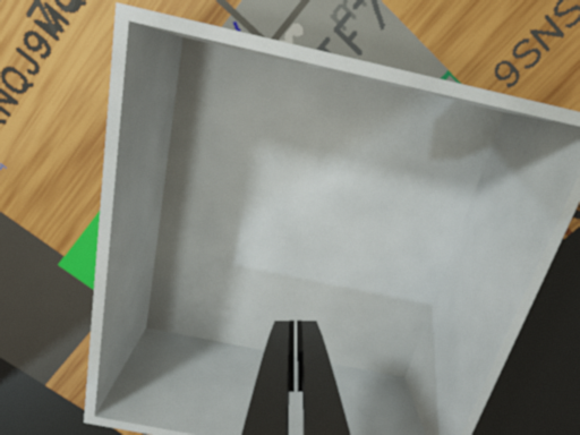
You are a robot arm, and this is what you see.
Operator: Which has the lower depth value, the bin at (313, 230) or the surface at (2, 389)?
Robot: The bin at (313, 230) sits closer.
Operator: what is distance of the surface at (535, 214) to the camera
Robot: 161 mm or so.
Operator: Is the surface at (37, 137) out past 100 mm from the camera? Answer yes or no.
Robot: yes
Operator: What is the distance between the camera and the surface at (552, 426)?
Robot: Roughly 267 mm.
Operator: Which is at a greater distance from the camera, the surface at (502, 314) or the surface at (420, 206)?
Robot: Looks like the surface at (420, 206).
